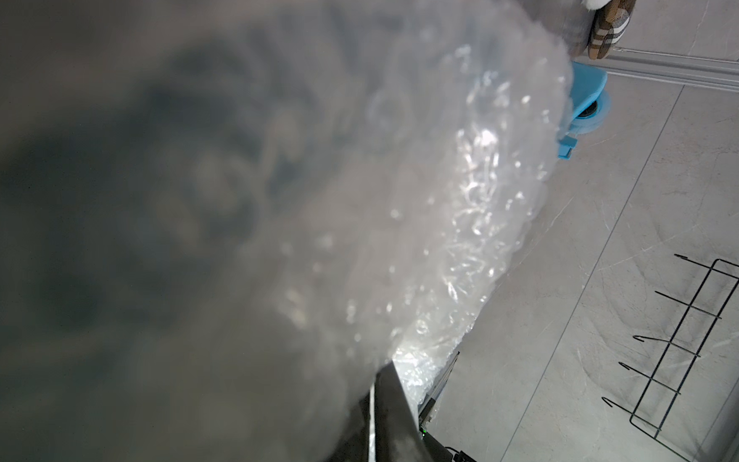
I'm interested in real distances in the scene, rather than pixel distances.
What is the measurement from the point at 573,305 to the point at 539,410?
24.6 cm

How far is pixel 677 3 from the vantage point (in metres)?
0.453

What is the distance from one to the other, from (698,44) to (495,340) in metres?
0.690

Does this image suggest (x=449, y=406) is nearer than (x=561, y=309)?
No

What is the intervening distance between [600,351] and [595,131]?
1.497ft

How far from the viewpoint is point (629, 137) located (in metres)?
0.600

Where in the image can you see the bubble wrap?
(471, 195)

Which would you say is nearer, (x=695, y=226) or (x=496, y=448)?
(x=695, y=226)

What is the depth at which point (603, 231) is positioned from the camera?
62.4 cm

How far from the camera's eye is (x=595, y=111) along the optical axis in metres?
0.313

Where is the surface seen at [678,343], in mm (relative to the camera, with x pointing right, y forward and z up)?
(612, 564, -208)

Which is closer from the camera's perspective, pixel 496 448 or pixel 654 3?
pixel 654 3

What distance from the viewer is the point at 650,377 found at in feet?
1.917

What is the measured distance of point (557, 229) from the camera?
66.3cm

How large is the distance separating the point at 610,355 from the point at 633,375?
0.158ft

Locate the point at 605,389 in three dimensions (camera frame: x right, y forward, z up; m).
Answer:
(0.511, 0.620, -0.319)

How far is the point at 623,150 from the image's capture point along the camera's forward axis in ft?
1.989

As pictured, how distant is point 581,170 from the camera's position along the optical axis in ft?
2.106
